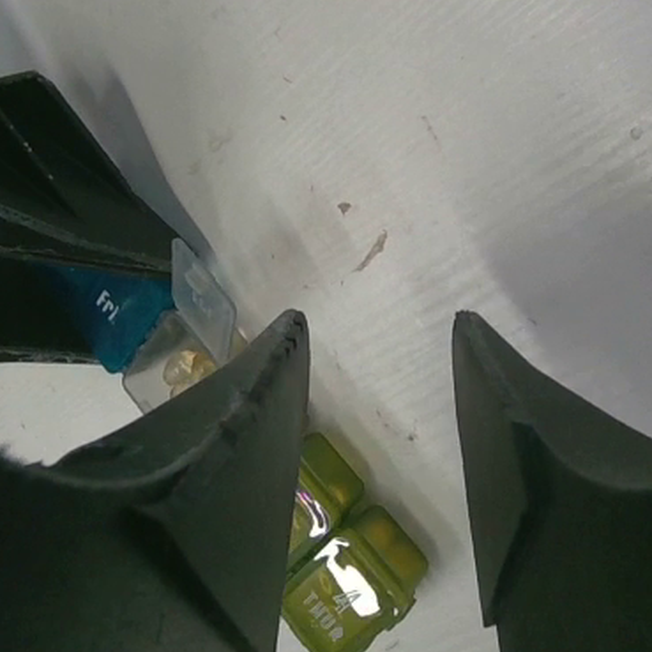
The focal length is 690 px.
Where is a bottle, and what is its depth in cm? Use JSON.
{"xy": [356, 587], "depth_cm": 19.5}
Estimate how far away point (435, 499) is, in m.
0.208
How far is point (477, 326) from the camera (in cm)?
13.0
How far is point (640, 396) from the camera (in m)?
0.177
